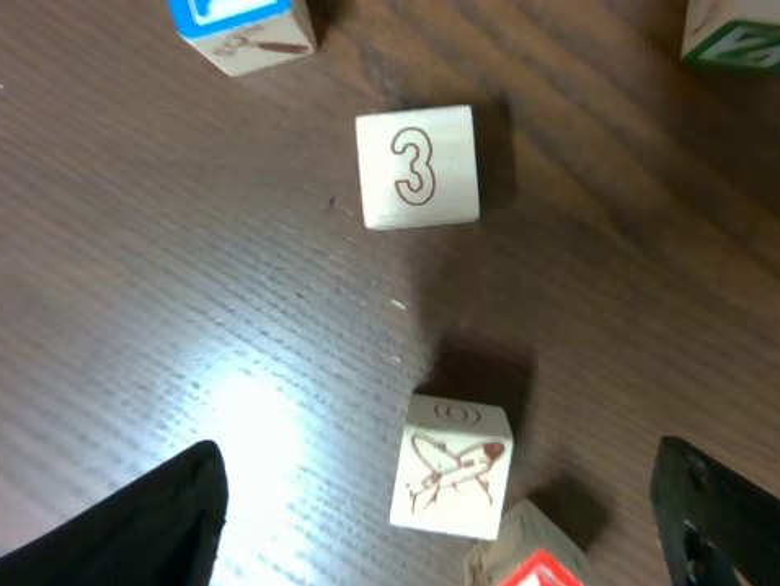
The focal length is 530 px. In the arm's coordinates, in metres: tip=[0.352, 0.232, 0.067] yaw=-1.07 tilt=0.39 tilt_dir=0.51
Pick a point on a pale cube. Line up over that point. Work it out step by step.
Pale cube: at (534, 557)
Going straight down, the gripper lands at: (430, 403)
Gap right in the image: about 0.029 m
Gap up in the image: about -0.040 m
Image right, in the arm's axes = (cos(yaw), sin(yaw)) = (cos(-1.07), sin(-1.07)) = (0.480, -0.877)
Image up, in the arm's axes = (-sin(yaw), cos(yaw)) = (0.877, 0.480)
Move = gap right * image right + gap up * image up = 0.029 * (0.480, -0.877) + (-0.040) * (0.877, 0.480) = (-0.021, -0.045) m
Target = tip + move = (0.352, 0.232) + (-0.021, -0.045) = (0.331, 0.187) m
Length of the move = sqrt((-0.021)^2 + (-0.045)^2) = 0.050 m
Lined up to begin with (within 0.02 m)? 0.050 >= 0.02, so no
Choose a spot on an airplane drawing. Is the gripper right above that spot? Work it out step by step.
Airplane drawing: at (457, 467)
Going straight down, the gripper lands at: (430, 403)
Gap right in the image: about 0.007 m
Gap up in the image: about -0.014 m
Image right, in the arm's axes = (cos(yaw), sin(yaw)) = (cos(-1.07), sin(-1.07)) = (0.480, -0.877)
Image up, in the arm's axes = (-sin(yaw), cos(yaw)) = (0.877, 0.480)
Move = gap right * image right + gap up * image up = 0.007 * (0.480, -0.877) + (-0.014) * (0.877, 0.480) = (-0.009, -0.013) m
Target = tip + move = (0.352, 0.232) + (-0.009, -0.013) = (0.343, 0.219) m
Length of the move = sqrt((-0.009)^2 + (-0.013)^2) = 0.016 m
Lined up (within 0.02 m)? 0.016 < 0.02, so yes
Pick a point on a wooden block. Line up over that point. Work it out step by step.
Wooden block: at (250, 33)
Going straight down, the gripper lands at: (430, 403)
Gap right in the image: about -0.049 m
Gap up in the image: about 0.101 m
Image right, in the arm's axes = (cos(yaw), sin(yaw)) = (cos(-1.07), sin(-1.07)) = (0.480, -0.877)
Image up, in the arm's axes = (-sin(yaw), cos(yaw)) = (0.877, 0.480)
Move = gap right * image right + gap up * image up = -0.049 * (0.480, -0.877) + 0.101 * (0.877, 0.480) = (0.065, 0.091) m
Target = tip + move = (0.352, 0.232) + (0.065, 0.091) = (0.417, 0.323) m
Length of the move = sqrt(0.065^2 + 0.091^2) = 0.112 m
Lined up to begin with (within 0.02 m)? 0.112 >= 0.02, so no
